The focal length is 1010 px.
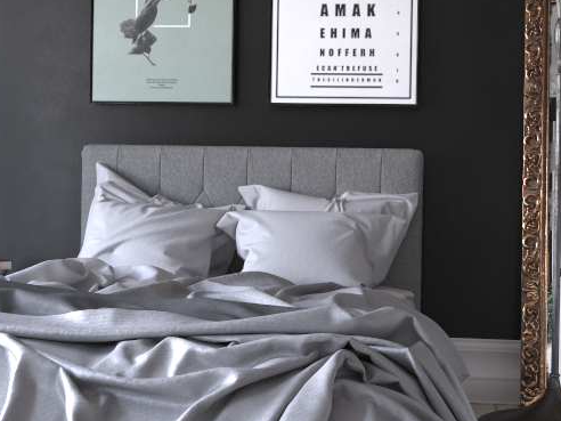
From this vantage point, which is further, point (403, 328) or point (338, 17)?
point (338, 17)

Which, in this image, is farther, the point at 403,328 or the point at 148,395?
the point at 403,328

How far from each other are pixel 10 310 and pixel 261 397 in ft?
3.50

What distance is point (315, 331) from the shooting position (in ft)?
9.78

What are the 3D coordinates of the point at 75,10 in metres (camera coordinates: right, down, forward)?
(-1.10, -1.08, 5.50)

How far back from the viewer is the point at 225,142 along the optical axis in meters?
5.39

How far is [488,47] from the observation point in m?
5.14

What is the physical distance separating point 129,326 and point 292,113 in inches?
96.2

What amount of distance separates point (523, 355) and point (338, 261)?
45.0 inches

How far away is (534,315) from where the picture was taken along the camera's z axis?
4962mm

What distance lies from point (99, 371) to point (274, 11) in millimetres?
2955

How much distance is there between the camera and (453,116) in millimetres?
5182

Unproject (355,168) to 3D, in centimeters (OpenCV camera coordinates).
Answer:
(38, -21, 511)

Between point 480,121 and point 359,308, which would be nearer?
point 359,308

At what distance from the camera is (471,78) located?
5159 millimetres

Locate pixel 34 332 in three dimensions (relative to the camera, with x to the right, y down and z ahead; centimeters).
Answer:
(-72, 36, 304)

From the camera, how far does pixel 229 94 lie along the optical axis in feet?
17.5

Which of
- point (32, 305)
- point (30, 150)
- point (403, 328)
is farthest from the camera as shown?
point (30, 150)

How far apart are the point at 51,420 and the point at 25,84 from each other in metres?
3.20

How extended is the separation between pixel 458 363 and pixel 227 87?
1.96 metres

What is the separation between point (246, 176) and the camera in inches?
205

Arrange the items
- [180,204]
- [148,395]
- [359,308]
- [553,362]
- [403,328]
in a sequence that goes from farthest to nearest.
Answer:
[180,204] > [553,362] > [359,308] > [403,328] > [148,395]

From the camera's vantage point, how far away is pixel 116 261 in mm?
4693
